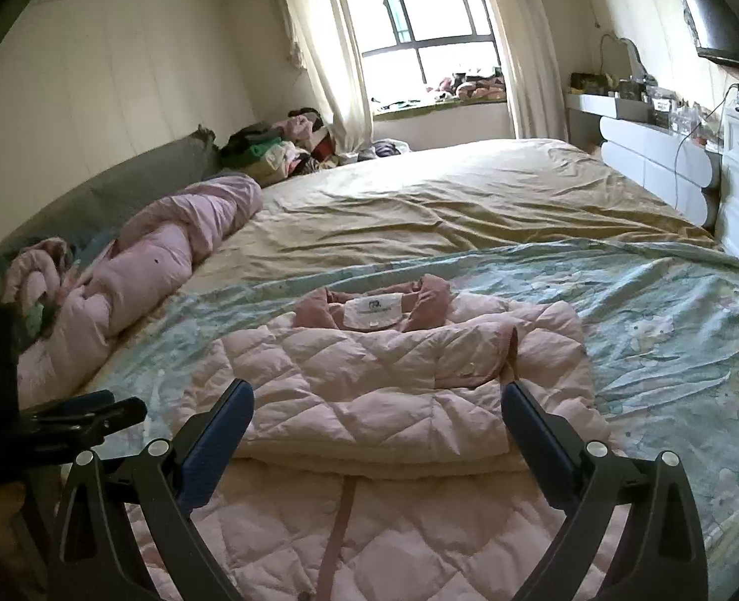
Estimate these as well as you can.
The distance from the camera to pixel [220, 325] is 61.4 cm.
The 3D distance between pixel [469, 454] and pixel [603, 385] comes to 19.1 cm.
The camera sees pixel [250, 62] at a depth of 218.3 cm.
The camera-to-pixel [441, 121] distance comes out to 231.5 cm.
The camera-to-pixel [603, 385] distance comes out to 26.1 cm.
